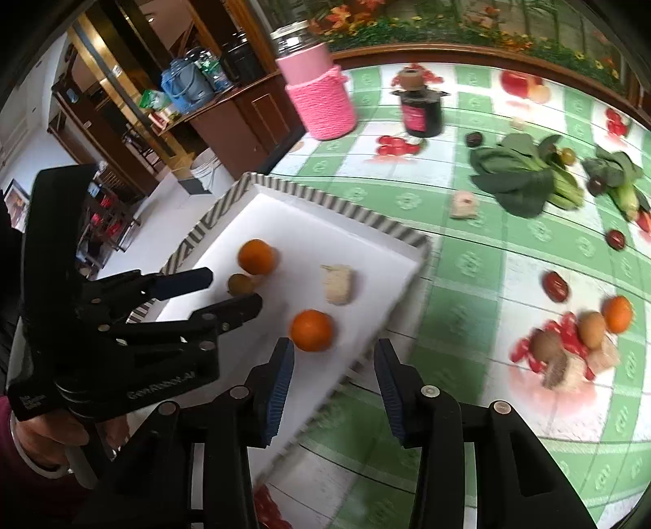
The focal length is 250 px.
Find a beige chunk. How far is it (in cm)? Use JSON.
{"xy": [337, 281], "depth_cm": 18.1}
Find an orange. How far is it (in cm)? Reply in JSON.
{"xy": [310, 333], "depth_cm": 17.0}
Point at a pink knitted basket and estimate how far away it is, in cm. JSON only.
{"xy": [324, 107], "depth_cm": 27.8}
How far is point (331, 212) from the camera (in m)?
0.223
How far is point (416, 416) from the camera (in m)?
0.070
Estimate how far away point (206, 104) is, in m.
1.001
